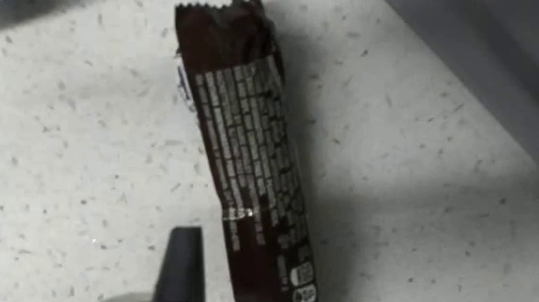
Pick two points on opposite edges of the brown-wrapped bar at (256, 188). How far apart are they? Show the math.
Physical size ≈ 2.6 cm
Edge pixels: (217, 195), (300, 181)
Apparent size = √((300 − 217)² + (195 − 181)²) = 84 px
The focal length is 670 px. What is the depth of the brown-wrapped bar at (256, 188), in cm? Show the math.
Distance from the camera = focal length × physical size ÷ apparent size = 670 × 2.6 ÷ 84 = 20.7 cm
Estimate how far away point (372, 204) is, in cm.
23.8
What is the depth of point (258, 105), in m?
0.190
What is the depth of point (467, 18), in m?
0.197
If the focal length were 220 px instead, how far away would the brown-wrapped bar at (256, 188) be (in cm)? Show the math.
Distance from the camera = focal length × physical size ÷ apparent size = 220 × 2.6 ÷ 84 = 6.8 cm
